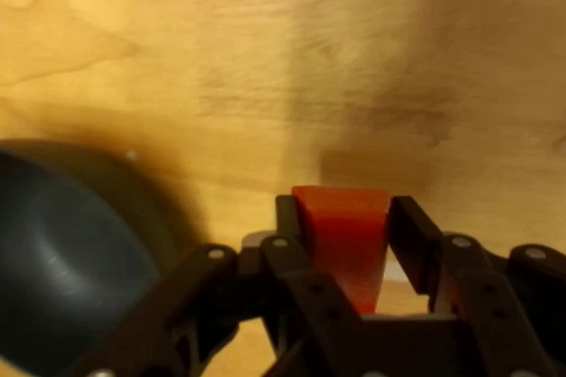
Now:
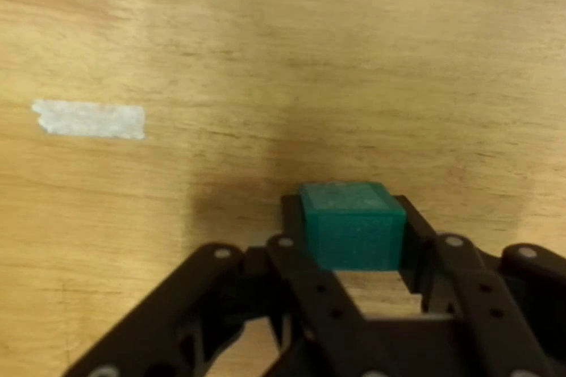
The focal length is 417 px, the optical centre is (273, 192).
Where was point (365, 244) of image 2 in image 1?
moved
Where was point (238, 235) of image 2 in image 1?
hidden
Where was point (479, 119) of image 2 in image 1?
out of view
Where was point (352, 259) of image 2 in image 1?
moved
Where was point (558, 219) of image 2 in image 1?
out of view
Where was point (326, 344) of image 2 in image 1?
on the gripper
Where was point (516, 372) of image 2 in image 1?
on the gripper
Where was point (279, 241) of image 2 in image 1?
on the gripper
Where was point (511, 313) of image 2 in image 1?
on the gripper
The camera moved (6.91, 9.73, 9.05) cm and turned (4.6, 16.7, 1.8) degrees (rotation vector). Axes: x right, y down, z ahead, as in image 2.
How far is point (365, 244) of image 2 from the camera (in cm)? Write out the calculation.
Same point in image 1: it moved, so can't triangulate
Estimated depth: about 14.4 cm
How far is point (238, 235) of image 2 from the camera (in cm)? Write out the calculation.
Same point in image 1: hidden, so can't triangulate
Estimated depth: about 18.1 cm
